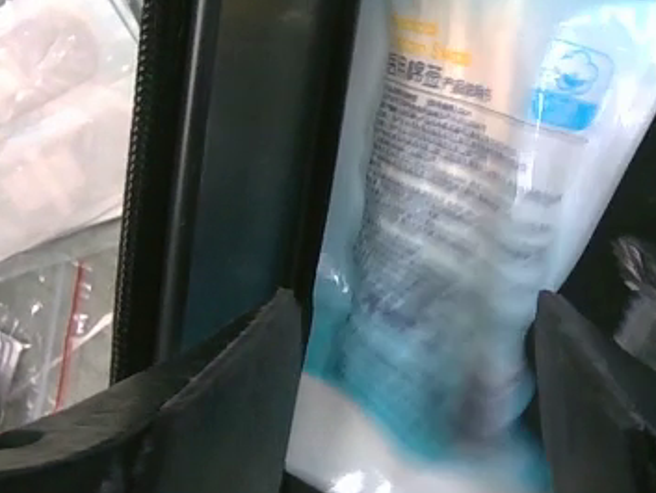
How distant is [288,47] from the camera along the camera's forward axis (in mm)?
169

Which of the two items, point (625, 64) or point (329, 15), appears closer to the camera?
point (625, 64)

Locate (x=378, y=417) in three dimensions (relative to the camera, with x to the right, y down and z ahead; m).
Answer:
(0.014, 0.046, 0.198)

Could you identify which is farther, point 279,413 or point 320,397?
point 320,397

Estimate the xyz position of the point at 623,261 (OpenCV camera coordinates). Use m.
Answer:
(0.077, 0.004, 0.183)

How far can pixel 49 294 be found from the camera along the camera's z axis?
0.256 meters

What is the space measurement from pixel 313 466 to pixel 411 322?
0.190 feet

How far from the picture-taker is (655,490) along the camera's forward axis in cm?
6.2

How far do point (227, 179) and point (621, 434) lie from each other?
100mm

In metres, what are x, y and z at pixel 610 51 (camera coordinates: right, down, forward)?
(0.055, -0.039, 0.136)

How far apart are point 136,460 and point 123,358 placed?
74 mm

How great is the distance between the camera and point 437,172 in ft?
0.545

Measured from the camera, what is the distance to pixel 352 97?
7.32 inches

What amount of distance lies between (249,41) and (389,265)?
0.215 ft

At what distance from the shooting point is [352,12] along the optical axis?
0.192 metres

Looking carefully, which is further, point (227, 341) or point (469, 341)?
point (469, 341)

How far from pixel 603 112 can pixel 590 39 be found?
0.015 metres

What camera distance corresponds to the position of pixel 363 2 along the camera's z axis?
0.179 metres

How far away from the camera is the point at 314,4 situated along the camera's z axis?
17.7cm

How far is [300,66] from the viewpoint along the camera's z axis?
17.9cm

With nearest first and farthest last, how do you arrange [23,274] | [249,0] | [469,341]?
1. [249,0]
2. [469,341]
3. [23,274]

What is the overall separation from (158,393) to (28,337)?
184mm

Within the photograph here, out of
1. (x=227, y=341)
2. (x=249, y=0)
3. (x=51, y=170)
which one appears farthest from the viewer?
(x=51, y=170)
